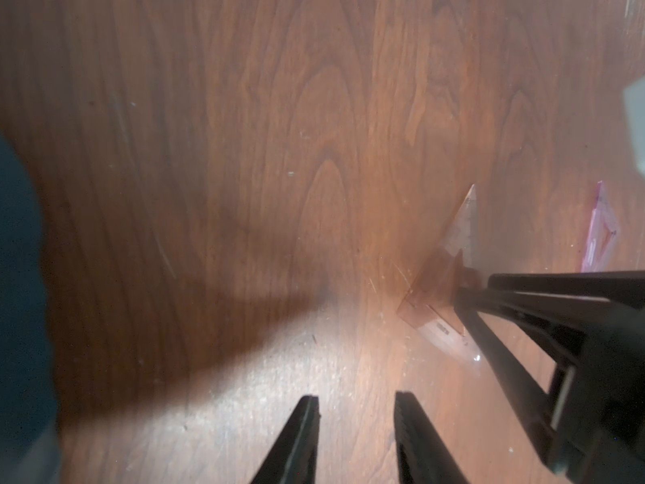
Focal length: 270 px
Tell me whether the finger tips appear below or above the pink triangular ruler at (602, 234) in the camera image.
Below
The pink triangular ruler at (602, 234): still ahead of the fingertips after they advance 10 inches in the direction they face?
No
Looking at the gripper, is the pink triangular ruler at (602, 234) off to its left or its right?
Right
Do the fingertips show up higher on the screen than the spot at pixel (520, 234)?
No
